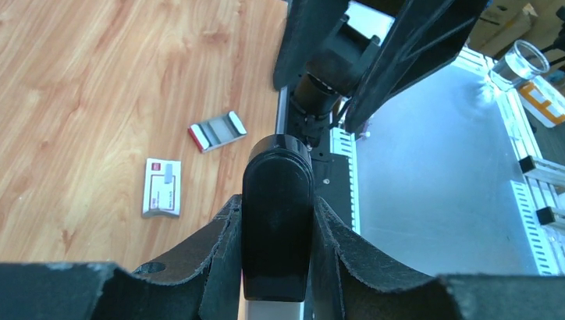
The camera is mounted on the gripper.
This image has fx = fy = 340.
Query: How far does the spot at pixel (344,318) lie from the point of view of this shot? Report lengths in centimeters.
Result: about 7.6 cm
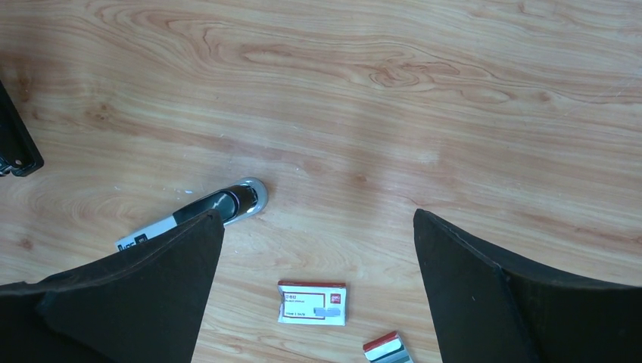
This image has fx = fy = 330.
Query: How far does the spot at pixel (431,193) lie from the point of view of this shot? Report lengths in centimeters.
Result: about 31.2 cm
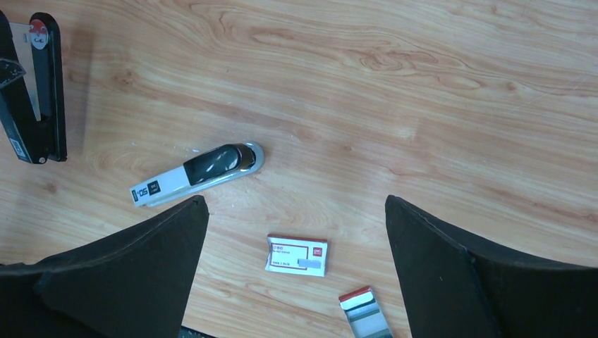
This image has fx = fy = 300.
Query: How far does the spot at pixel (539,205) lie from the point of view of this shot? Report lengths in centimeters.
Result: about 31.9 cm
